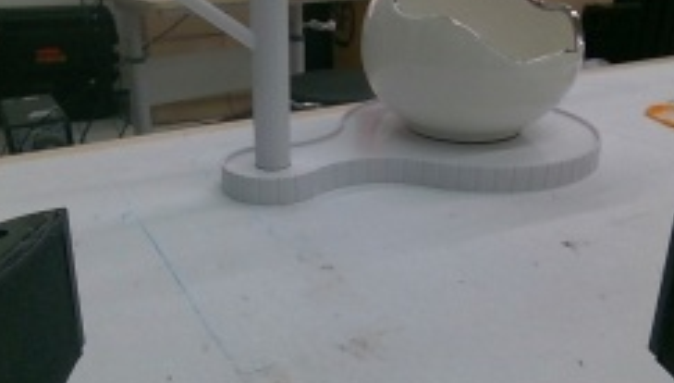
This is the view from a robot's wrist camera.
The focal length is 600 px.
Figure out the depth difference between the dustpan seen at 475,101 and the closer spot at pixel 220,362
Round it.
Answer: No dustpan in this image
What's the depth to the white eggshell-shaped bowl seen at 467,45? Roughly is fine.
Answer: 334 millimeters
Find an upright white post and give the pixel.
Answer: 273,18
